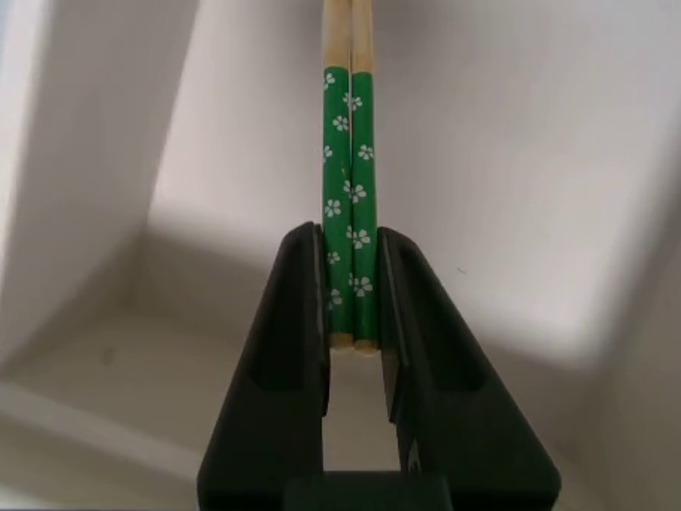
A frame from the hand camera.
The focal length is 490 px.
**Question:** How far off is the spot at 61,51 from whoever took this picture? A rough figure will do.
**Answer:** 20 cm

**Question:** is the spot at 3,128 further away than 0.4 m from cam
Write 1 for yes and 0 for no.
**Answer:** 0

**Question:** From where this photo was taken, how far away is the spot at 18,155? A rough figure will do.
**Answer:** 19 cm

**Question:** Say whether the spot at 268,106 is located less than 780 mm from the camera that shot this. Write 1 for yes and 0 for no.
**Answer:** 1

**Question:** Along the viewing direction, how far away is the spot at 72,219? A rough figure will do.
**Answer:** 24 cm

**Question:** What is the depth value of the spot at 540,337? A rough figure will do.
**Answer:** 33 cm

